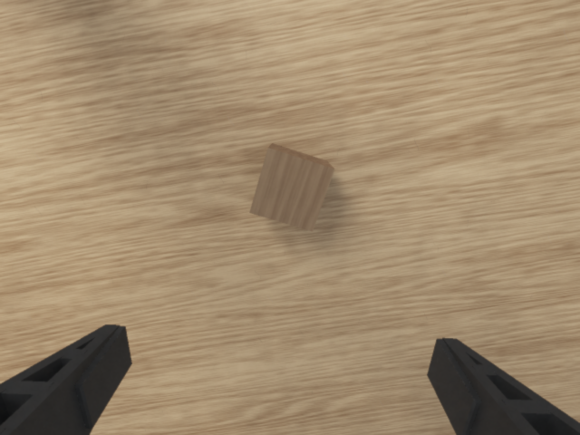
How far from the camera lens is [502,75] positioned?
24.3cm

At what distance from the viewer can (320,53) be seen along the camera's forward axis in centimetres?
23.9

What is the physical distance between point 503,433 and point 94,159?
0.996 ft

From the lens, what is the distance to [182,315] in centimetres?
30.8

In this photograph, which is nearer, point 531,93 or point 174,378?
point 531,93

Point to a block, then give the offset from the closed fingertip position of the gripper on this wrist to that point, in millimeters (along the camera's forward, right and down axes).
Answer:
(292, 187), offset (120, 4, -64)

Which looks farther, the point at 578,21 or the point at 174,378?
the point at 174,378

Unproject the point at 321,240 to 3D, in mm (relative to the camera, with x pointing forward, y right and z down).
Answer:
(284, 29, 21)

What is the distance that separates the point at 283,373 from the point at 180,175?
0.748 ft

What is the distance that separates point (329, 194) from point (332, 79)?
9.2 centimetres

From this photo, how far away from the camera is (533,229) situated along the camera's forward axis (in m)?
0.280

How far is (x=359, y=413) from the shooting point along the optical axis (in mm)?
344

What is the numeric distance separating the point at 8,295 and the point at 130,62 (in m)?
0.254

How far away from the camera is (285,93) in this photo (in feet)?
0.810

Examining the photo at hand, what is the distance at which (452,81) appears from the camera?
0.800 ft

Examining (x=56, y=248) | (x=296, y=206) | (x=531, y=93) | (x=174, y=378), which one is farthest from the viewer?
(x=174, y=378)

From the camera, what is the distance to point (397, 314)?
306mm

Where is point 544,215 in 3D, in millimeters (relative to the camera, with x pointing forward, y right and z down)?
(276, 226, -2)
